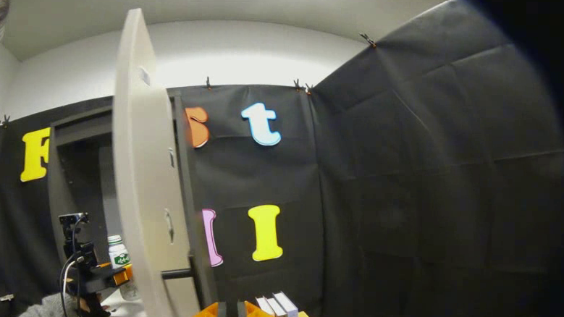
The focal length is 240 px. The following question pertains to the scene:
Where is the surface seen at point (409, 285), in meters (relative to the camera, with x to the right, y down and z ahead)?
(0.540, 0.505, 0.684)

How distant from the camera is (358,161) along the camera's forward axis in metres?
1.01

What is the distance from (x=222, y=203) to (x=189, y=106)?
0.58 metres

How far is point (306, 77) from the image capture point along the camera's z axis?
145.5 centimetres

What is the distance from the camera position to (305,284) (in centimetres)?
105.0

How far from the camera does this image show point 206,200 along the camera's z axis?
995 mm

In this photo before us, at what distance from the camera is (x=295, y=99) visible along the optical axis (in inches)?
51.45

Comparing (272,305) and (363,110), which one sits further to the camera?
(363,110)

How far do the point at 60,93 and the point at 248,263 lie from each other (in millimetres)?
1543

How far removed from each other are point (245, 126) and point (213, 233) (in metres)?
0.62

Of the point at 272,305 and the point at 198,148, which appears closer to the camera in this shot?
the point at 272,305

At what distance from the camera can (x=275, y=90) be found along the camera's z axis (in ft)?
4.22

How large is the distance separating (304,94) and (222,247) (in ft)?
3.45

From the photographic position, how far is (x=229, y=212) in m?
1.02

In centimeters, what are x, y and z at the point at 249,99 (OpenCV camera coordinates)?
(-16.0, -36.5, 121.7)

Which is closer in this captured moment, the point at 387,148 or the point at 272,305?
the point at 272,305

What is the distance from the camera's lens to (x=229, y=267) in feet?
3.12

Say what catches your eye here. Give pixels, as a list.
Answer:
- pale cabinet door (145, 208)
